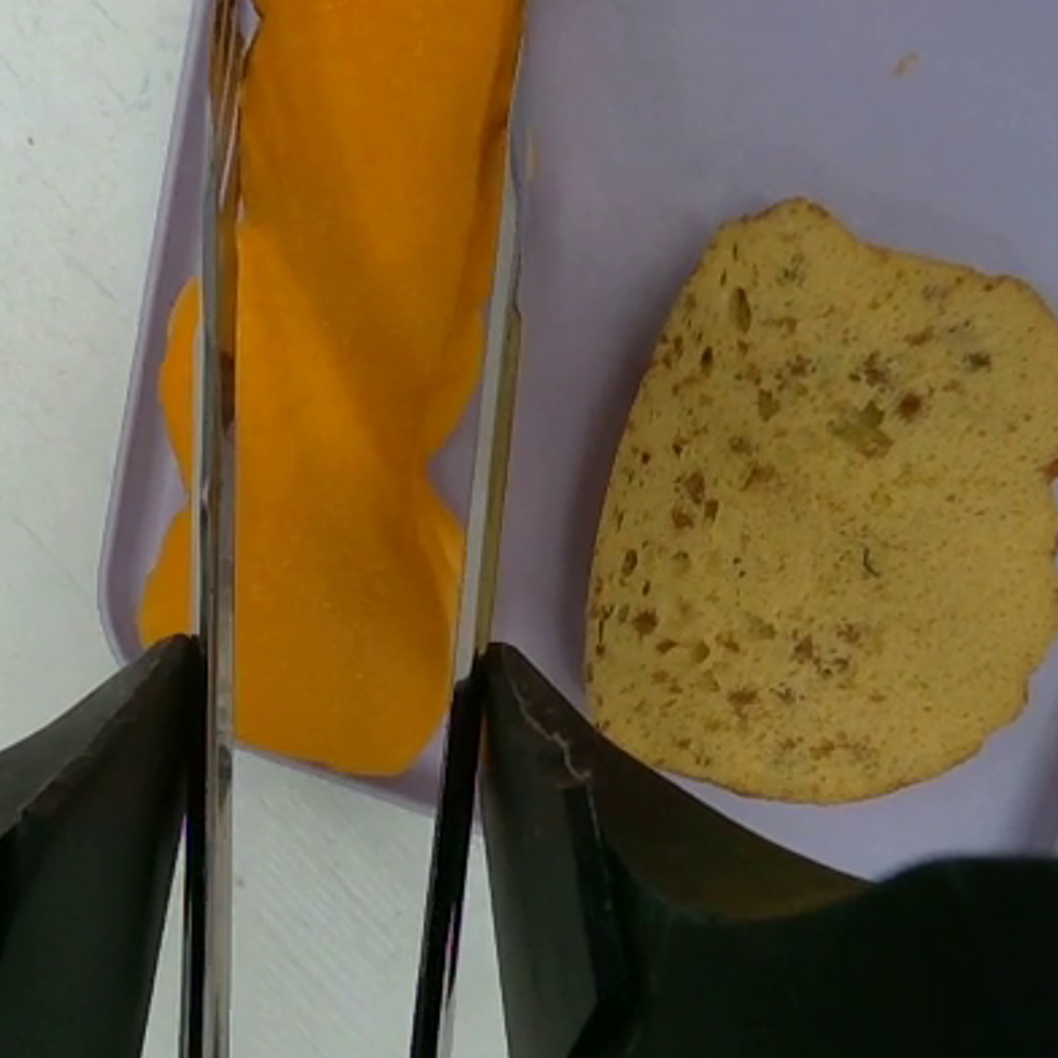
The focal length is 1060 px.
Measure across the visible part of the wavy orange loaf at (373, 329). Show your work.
Physical size: about 5.0 cm
Edges: (238, 329), (479, 330)
Apparent size = sqrt((479 - 238)^2 + (330 - 329)^2) = 241 px
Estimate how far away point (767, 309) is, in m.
0.194
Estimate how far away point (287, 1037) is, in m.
0.290
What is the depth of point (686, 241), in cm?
21.8
